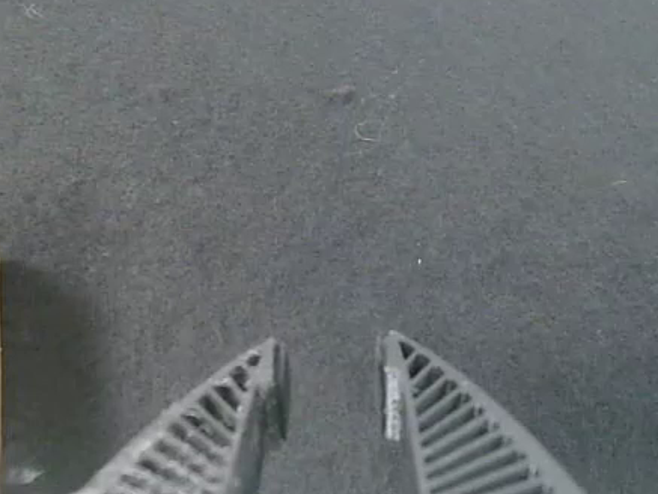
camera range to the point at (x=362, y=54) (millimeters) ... 291
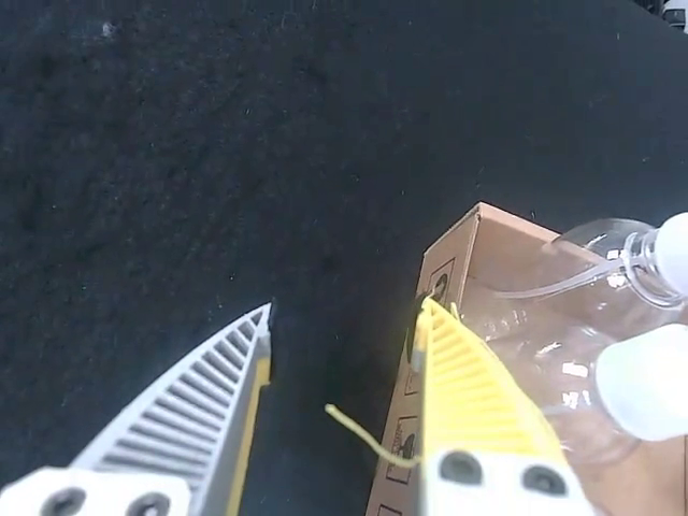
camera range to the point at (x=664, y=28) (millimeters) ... 340
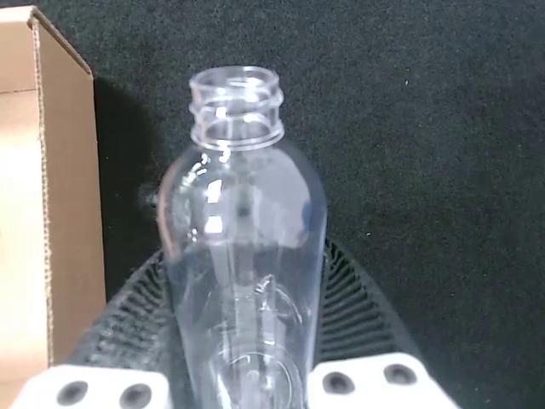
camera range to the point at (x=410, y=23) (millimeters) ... 198
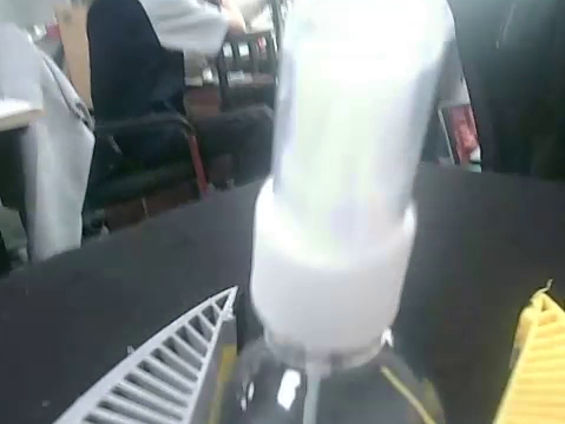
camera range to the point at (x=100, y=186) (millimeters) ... 1470
